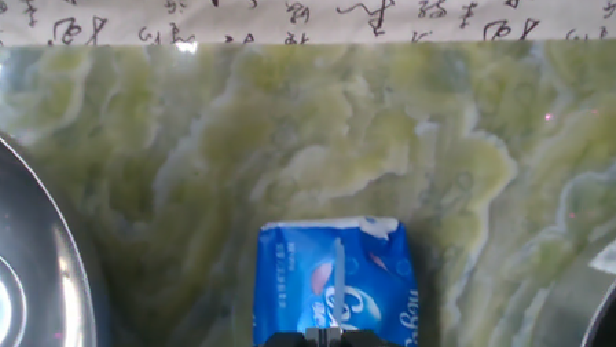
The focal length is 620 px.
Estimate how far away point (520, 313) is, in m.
0.438
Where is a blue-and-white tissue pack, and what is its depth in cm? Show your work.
Position in the image: (322, 256)
Edges: (255, 279), (415, 283)
Apparent size = √((415 − 255)² + (283 − 279)²) = 160 px
Actual size ≈ 10.4 cm
Distance = focal length × actual size / apparent size = 620 × 10.4 / 160 = 40.3 cm
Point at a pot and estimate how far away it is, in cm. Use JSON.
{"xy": [2, 327], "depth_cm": 42.2}
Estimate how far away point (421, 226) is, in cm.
43.9
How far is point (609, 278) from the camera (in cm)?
33.0
